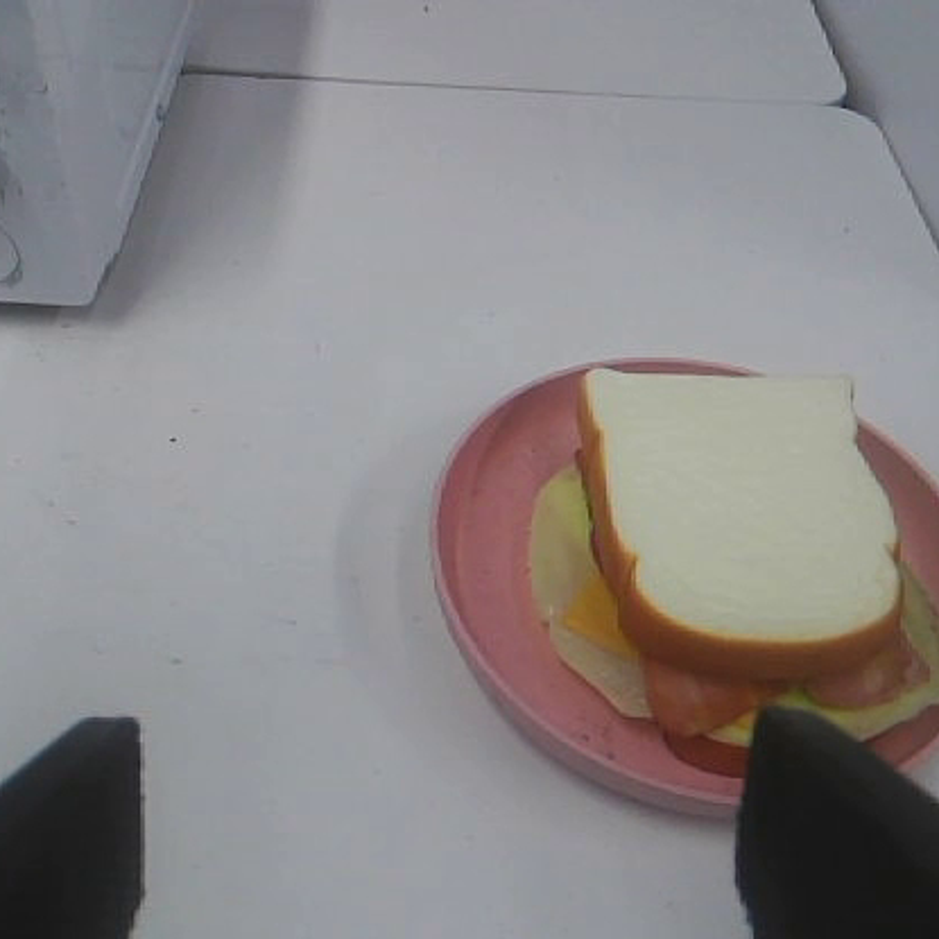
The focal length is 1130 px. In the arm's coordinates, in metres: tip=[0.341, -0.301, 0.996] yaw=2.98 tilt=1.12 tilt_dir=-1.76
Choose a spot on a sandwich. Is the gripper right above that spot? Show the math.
Sandwich: pixel (736, 532)
Spot straight below the gripper: below the image
Error right in the image ≈ 0.119 m
Error up in the image ≈ 0.203 m
Image right, in the arm's axes = (cos(yaw), sin(yaw)) = (cos(2.98), sin(2.98)) = (-0.987, 0.161)
Image up, in the arm's axes = (-sin(yaw), cos(yaw)) = (-0.161, -0.987)
Move = error right × image right + error up × image up = 0.119 × (-0.987, 0.161) + 0.203 × (-0.161, -0.987) = (-0.150, -0.181) m
New position = tip + move = (0.341, -0.301) + (-0.150, -0.181) = (0.191, -0.482) m
Length of the move = √((-0.150)² + (-0.181)²) = 0.235 m
Lined up (within 0.02 m)? 0.235 ≥ 0.02, so no
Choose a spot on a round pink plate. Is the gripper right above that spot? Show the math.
Round pink plate: pixel (487, 569)
Spot straight below the gripper: below the image
Error right in the image ≈ 0.036 m
Error up in the image ≈ 0.219 m
Image right, in the arm's axes = (cos(yaw), sin(yaw)) = (cos(2.98), sin(2.98)) = (-0.987, 0.161)
Image up, in the arm's axes = (-sin(yaw), cos(yaw)) = (-0.161, -0.987)
Move = error right × image right + error up × image up = 0.036 × (-0.987, 0.161) + 0.219 × (-0.161, -0.987) = (-0.071, -0.210) m
New position = tip + move = (0.341, -0.301) + (-0.071, -0.210) = (0.270, -0.511) m
Length of the move = √((-0.071)² + (-0.210)²) = 0.222 m
Lined up (within 0.02 m)? 0.222 ≥ 0.02, so no
